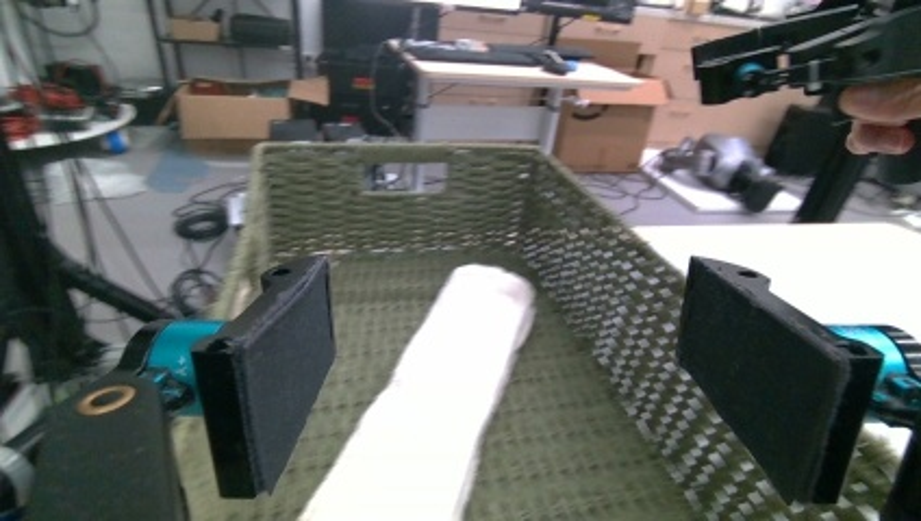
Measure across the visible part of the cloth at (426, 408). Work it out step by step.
Actual span ≈ 7.4 cm
Endpoints: (386, 383), (480, 442)
Span in the image = √((480 - 386)² + (442 - 383)²) = 111 px
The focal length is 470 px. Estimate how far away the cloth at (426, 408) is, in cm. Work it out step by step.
Depth = focal length × actual span / span in the image = 470 × 7.4 / 111 = 31.3 cm
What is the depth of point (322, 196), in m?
0.433
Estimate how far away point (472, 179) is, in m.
0.461
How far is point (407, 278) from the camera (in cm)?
44.8
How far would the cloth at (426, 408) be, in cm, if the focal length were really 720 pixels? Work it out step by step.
Depth = focal length × actual span / span in the image = 720 × 7.4 / 111 = 48.0 cm
